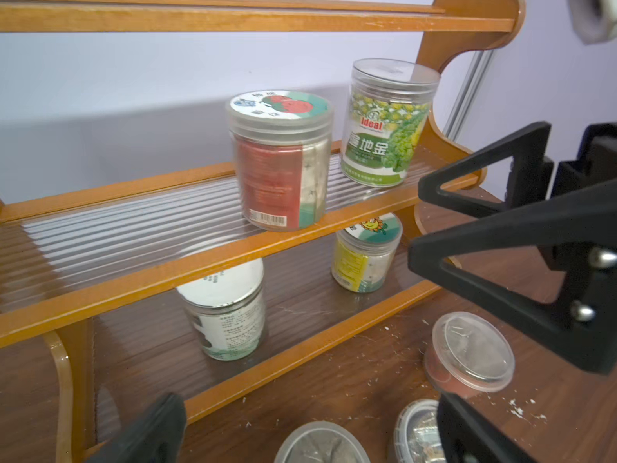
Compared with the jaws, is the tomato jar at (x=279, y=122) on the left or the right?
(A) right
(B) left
B
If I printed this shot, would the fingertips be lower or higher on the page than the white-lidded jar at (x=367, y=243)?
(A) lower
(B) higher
A
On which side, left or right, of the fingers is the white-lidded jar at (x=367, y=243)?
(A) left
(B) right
B
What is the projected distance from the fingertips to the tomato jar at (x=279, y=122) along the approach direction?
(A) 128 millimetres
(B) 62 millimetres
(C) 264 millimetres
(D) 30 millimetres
A
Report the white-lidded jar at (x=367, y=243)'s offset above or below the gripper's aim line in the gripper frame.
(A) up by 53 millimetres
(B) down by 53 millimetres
B
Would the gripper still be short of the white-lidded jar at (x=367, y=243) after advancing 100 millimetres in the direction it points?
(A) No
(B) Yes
B
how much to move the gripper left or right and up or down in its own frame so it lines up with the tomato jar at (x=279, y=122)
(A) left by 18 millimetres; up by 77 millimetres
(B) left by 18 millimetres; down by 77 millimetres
A
